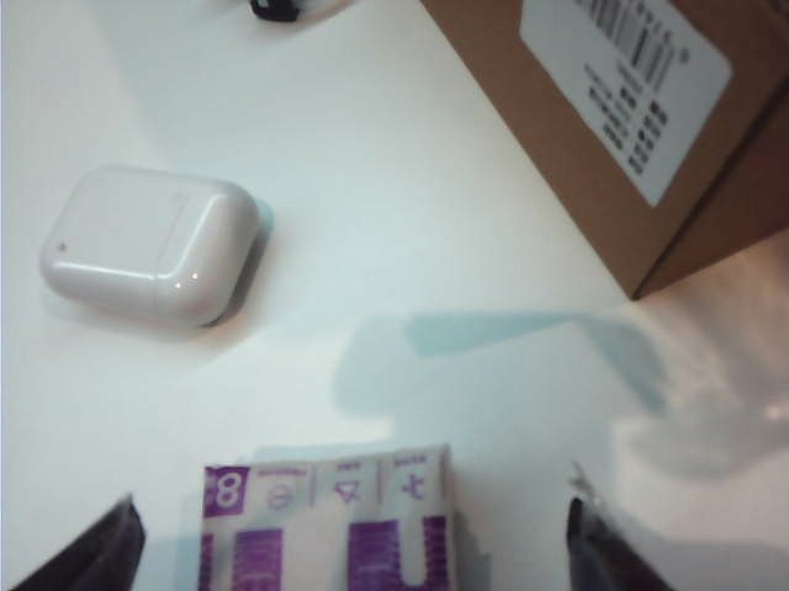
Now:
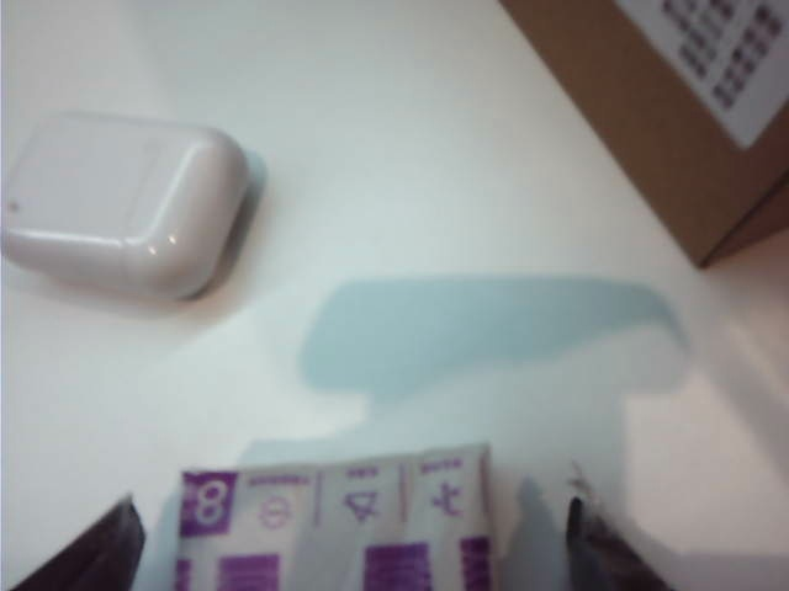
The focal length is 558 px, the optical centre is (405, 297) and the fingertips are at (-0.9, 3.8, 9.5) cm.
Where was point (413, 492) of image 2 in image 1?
[387, 481]
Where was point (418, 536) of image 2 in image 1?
[390, 515]
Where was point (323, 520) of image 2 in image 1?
[317, 502]
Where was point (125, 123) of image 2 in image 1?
[156, 177]
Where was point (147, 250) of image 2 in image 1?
[174, 285]
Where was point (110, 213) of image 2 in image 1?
[144, 253]
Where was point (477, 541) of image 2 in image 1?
[436, 518]
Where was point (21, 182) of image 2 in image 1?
[68, 226]
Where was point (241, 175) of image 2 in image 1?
[252, 221]
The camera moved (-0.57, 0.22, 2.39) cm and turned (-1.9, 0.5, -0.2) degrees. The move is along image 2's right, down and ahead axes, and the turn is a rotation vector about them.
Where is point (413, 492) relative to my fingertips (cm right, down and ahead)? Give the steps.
Same point in image 1: (387, 481)
Lens distortion: small
With the camera's turn undone = (387, 481) rotated by (1.9, -0.5, 0.2) degrees = (382, 461)
Parallax in x = 382 - 413 = -31 px
Pixels from centre = 382 - 405 = -23 px
Depth = (focal length * move right - pixels from centre * move ahead) / parallax = (558 * (-0.57) - (-23) * 2.39) / (-31) = (-318.06 - (-54.97)) / (-31) = -263.09 / (-31) = 8.5 cm
Right of the camera = (x - centre x) * depth / focal length = (413 - 405) * 8.5 / 558 = 0.1 cm
Down from the camera = (y - centre y) * depth / focal length = (492 - 297) * 8.5 / 558 = 3.0 cm
Offset = (right, down, depth) - fingertips = (0.1, 3.0, 8.5) - (-0.9, 3.8, 9.5) = (1.0, -0.8, -1.0) cm
Between the fingers? maybe
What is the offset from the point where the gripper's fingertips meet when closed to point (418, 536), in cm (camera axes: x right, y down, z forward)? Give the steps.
Same point in image 1: (390, 515)
Lens distortion: small
With the camera's turn undone = (390, 515) rotated by (1.9, -0.5, 0.2) degrees = (385, 494)
Parallax in y = 494 - 536 = -42 px
Pixels from centre = 494 - 297 = 197 px
Depth = (focal length * move down - pixels from centre * move ahead) / parallax = (558 * 0.22 - 197 * 2.39) / (-42) = (122.76 - 470.83) / (-42) = -348.07 / (-42) = 8.3 cm
Right of the camera = (x - centre x) * depth / focal length = (418 - 405) * 8.3 / 558 = 0.2 cm
Down from the camera = (y - centre y) * depth / focal length = (536 - 297) * 8.3 / 558 = 3.6 cm
Offset = (right, down, depth) - fingertips = (0.2, 3.6, 8.3) - (-0.9, 3.8, 9.5) = (1.1, -0.2, -1.2) cm
Between the fingers? yes
